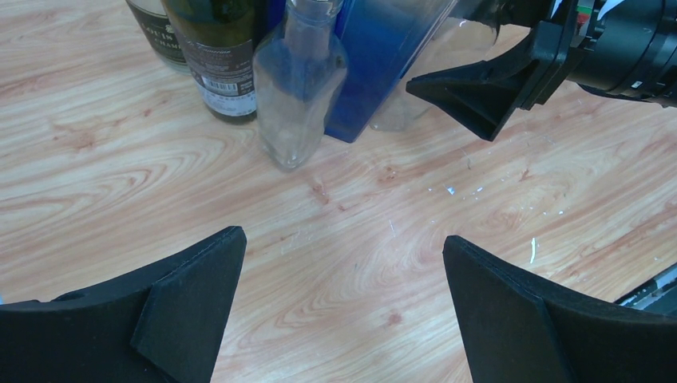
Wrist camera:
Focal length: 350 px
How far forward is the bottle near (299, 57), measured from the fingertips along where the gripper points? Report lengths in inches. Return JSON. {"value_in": 4}
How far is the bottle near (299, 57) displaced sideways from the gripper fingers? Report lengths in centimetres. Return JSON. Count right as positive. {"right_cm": -3}
